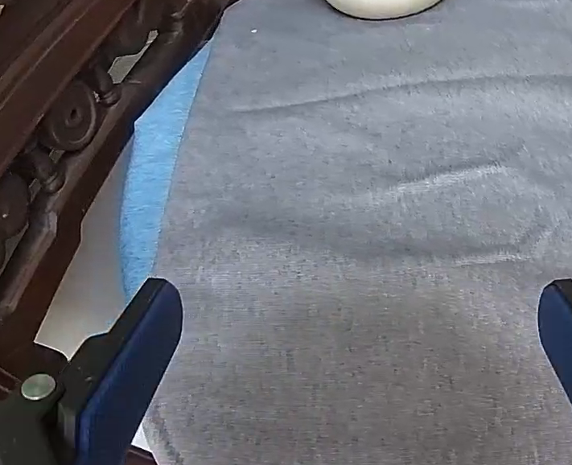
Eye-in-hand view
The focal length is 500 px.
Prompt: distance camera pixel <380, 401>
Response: 0.248 m.

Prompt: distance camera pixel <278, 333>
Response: 0.287 m.

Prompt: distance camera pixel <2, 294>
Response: 0.331 m.

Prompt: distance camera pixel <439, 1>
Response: 0.441 m.

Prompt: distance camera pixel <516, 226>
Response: 0.283 m.

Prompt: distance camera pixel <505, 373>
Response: 0.235 m.

